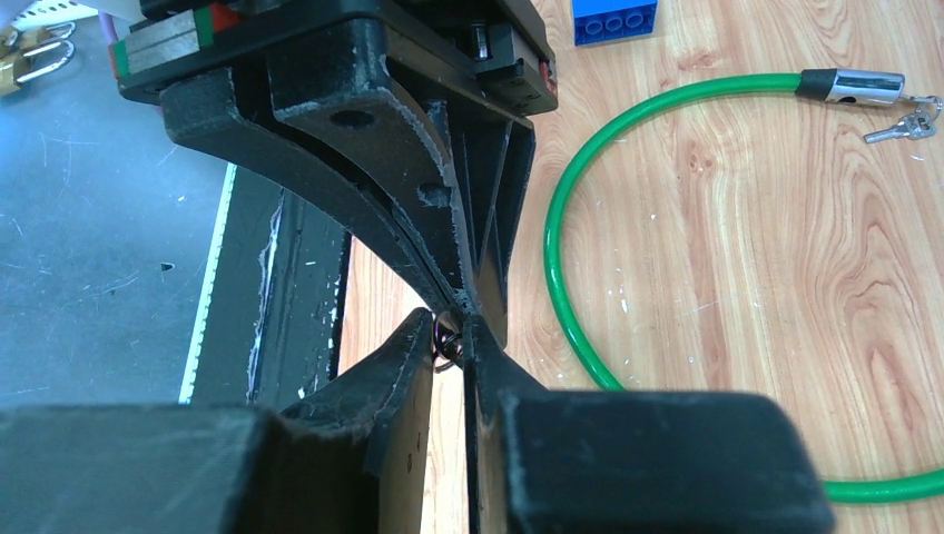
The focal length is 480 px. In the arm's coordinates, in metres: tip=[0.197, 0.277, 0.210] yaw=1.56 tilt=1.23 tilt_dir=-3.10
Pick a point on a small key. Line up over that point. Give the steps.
Small key: at (915, 127)
Spot straight below the gripper: (509, 385)
Gap right in the picture ~ 0.286 m
Gap up in the picture ~ 0.164 m
Picture right, in the arm's axes = (cos(yaw), sin(yaw)) = (cos(1.56), sin(1.56)) = (0.011, 1.000)
Picture up, in the arm's axes = (-sin(yaw), cos(yaw)) = (-1.000, 0.011)
Move = gap right * picture right + gap up * picture up = 0.286 * (0.011, 1.000) + 0.164 * (-1.000, 0.011) = (-0.161, 0.288) m
New position = tip + move = (0.197, 0.277) + (-0.161, 0.288) = (0.036, 0.565) m
Length of the move = sqrt((-0.161)**2 + 0.288**2) = 0.330 m
Lined up to begin with (within 0.02 m)? 0.330 >= 0.02, so no
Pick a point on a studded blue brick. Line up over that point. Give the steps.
Studded blue brick: at (627, 21)
Spot straight below the gripper: (509, 385)
Gap right in the picture ~ 0.108 m
Gap up in the picture ~ 0.282 m
Picture right, in the arm's axes = (cos(yaw), sin(yaw)) = (cos(1.56), sin(1.56)) = (0.011, 1.000)
Picture up, in the arm's axes = (-sin(yaw), cos(yaw)) = (-1.000, 0.011)
Move = gap right * picture right + gap up * picture up = 0.108 * (0.011, 1.000) + 0.282 * (-1.000, 0.011) = (-0.281, 0.111) m
New position = tip + move = (0.197, 0.277) + (-0.281, 0.111) = (-0.084, 0.388) m
Length of the move = sqrt((-0.281)**2 + 0.111**2) = 0.302 m
Lined up to begin with (within 0.02 m)? 0.302 >= 0.02, so no
